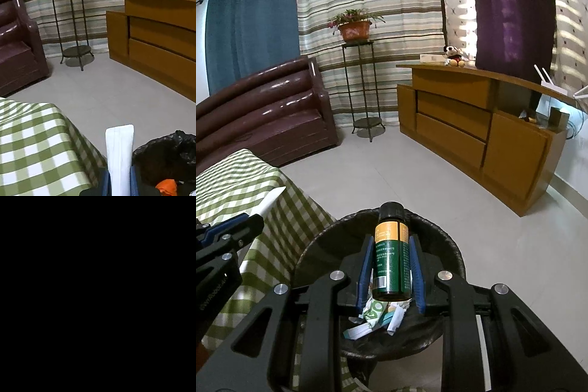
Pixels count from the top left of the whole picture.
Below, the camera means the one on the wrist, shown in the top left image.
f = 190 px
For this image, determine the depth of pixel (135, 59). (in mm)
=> Approx. 1479 millimetres
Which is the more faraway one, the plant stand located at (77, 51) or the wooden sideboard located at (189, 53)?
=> The plant stand
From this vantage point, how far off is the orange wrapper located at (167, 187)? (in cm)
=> Approx. 29 centimetres
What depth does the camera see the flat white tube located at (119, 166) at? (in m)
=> Approx. 0.12 metres
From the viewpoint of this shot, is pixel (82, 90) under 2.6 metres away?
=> Yes
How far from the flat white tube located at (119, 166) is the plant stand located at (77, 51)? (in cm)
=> Approx. 165 centimetres
